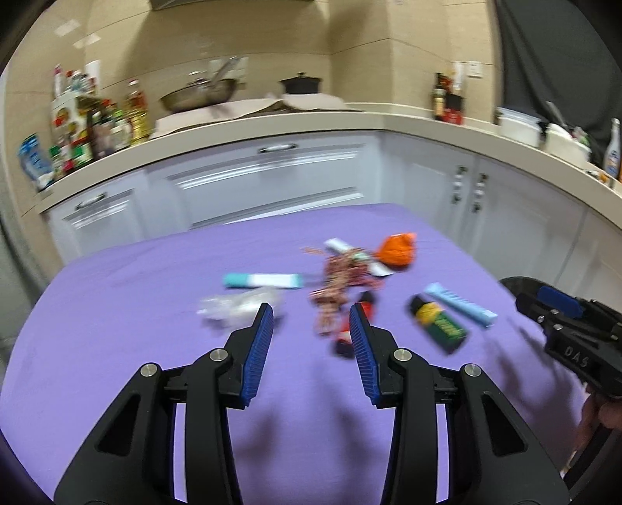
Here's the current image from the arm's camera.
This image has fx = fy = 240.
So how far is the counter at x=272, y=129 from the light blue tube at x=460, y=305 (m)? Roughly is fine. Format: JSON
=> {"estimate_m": 0.65}
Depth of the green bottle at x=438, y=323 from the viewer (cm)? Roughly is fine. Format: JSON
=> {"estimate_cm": 19}
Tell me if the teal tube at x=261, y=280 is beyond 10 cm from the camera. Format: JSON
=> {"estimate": true}
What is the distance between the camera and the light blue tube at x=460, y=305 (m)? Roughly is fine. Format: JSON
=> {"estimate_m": 0.22}
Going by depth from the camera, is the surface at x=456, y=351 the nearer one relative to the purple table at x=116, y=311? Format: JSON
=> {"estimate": true}
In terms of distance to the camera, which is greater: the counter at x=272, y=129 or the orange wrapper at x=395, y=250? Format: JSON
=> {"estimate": "counter"}
